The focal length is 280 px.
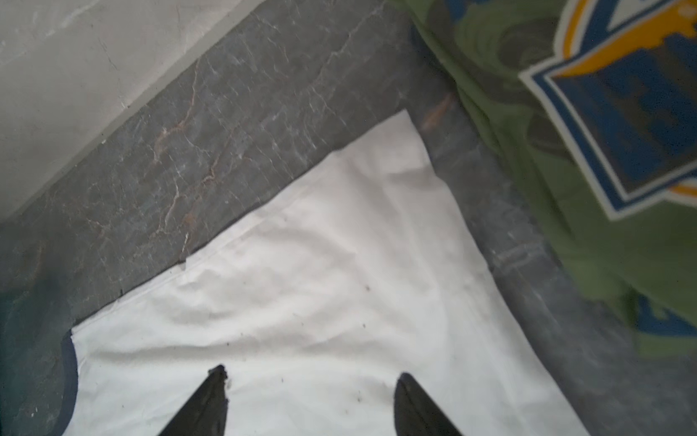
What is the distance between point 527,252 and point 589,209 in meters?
0.049

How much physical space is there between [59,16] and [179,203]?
0.560ft

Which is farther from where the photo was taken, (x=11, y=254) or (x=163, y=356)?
(x=11, y=254)

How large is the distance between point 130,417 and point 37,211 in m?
0.308

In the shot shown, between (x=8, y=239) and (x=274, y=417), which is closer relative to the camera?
(x=274, y=417)

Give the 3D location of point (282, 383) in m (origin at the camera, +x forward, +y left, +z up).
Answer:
(0.208, 0.051, -0.117)

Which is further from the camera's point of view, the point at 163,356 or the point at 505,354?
the point at 163,356

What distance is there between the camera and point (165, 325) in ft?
0.830

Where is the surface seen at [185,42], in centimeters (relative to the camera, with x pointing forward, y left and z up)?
(26.9, 16.3, 16.4)

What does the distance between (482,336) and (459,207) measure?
0.230ft

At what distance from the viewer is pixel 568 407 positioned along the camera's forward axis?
156mm

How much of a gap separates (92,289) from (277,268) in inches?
10.15

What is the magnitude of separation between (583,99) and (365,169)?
110 millimetres

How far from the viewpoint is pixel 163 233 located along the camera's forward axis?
0.860 ft

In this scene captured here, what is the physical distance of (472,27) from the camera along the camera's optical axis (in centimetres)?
13.6

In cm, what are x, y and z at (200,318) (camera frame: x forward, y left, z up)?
(23.9, 13.4, -8.5)

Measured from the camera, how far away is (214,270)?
0.780 ft

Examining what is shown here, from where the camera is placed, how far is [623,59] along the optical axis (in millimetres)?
122

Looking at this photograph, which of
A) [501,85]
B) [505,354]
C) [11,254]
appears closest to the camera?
[501,85]

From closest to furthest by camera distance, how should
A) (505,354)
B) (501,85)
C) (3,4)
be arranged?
(501,85)
(505,354)
(3,4)

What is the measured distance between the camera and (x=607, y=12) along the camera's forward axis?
12.5 centimetres

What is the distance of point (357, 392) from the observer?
190 mm

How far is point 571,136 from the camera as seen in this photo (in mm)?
122
